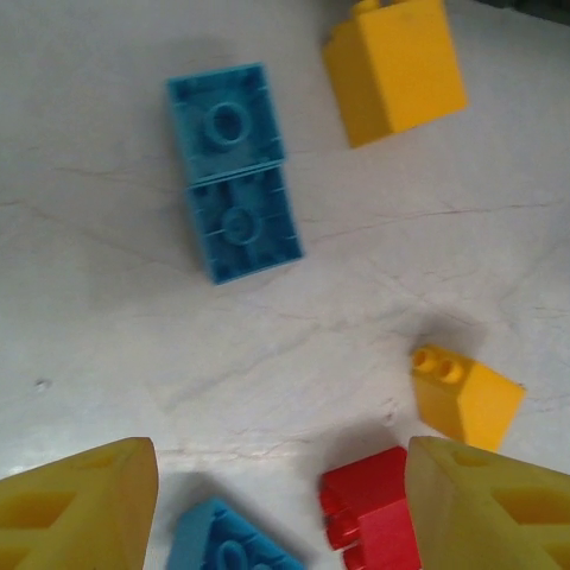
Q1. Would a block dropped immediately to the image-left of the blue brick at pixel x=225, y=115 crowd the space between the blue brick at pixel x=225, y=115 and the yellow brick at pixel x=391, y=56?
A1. No

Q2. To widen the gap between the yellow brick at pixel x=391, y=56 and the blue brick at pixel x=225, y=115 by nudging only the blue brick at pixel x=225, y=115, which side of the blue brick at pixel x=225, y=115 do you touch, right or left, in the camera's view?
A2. Right

